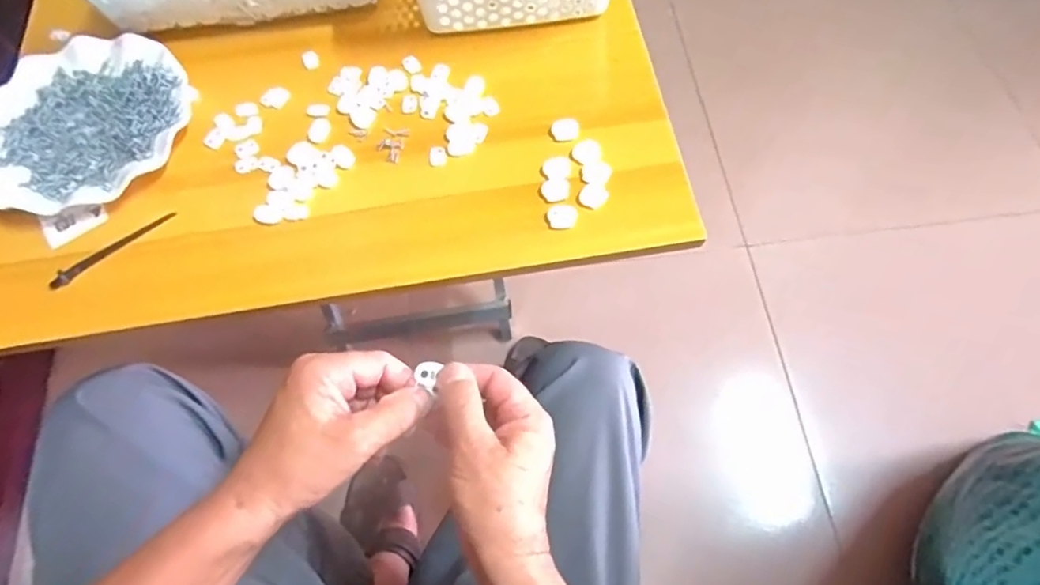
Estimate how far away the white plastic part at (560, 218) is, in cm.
46.2
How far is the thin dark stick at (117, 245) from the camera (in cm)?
46.8
